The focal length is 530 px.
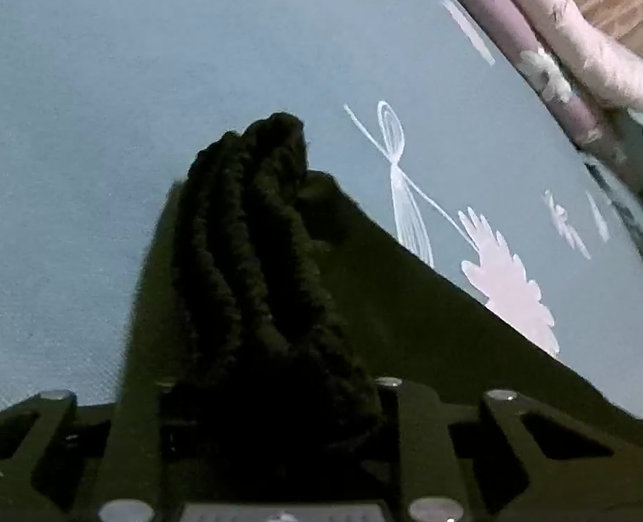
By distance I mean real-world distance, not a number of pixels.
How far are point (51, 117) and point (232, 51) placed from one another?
0.436 ft

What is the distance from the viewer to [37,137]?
14.9 centimetres

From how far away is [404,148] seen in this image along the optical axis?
37.8 cm

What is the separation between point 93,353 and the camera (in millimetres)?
134

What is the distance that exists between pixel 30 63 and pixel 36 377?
4.46 inches

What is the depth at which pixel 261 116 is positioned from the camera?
25.4cm

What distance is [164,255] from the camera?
0.169 m

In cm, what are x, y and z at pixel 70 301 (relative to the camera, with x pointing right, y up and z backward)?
(-7.0, -1.2, -13.5)

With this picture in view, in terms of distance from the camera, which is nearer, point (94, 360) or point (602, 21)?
point (94, 360)

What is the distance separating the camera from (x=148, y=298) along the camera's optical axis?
0.157 metres

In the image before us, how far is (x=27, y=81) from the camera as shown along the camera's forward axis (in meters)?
0.154

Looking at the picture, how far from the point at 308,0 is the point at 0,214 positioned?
0.350 meters

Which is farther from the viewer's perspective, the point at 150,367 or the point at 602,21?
the point at 602,21

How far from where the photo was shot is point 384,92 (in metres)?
0.413

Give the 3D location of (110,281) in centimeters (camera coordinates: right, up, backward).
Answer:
(-6.3, -0.7, -14.9)

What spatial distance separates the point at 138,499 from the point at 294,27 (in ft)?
1.125

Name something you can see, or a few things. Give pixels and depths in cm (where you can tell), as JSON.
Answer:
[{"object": "black cloth", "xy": [257, 238]}, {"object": "blue bed", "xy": [5, 39], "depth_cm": 15.2}]

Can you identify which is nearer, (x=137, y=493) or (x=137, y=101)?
(x=137, y=493)
